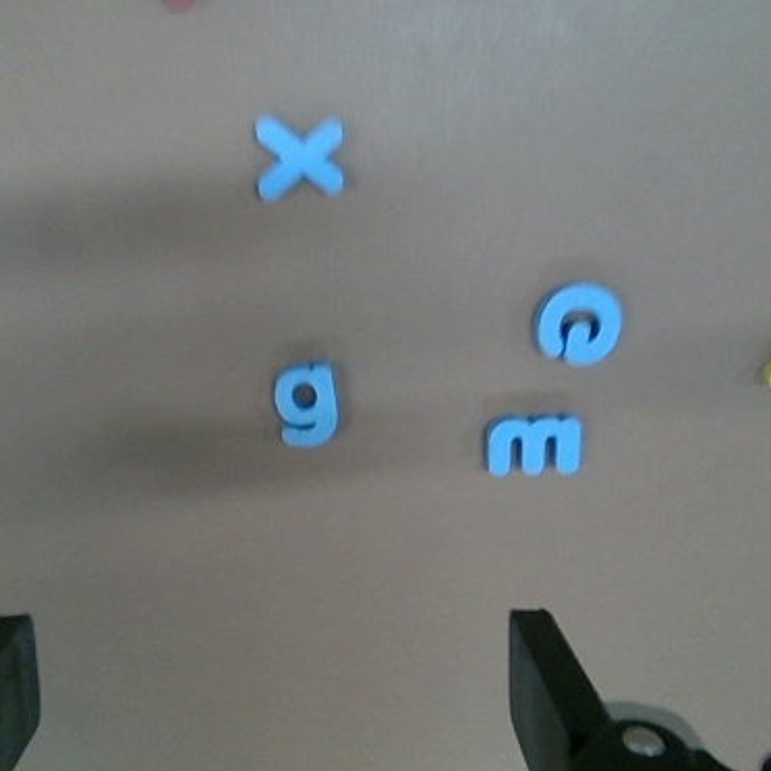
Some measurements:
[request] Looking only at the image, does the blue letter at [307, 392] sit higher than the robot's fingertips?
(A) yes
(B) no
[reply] A
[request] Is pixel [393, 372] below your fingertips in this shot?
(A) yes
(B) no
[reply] B
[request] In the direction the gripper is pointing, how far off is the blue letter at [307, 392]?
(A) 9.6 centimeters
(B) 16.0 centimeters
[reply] B
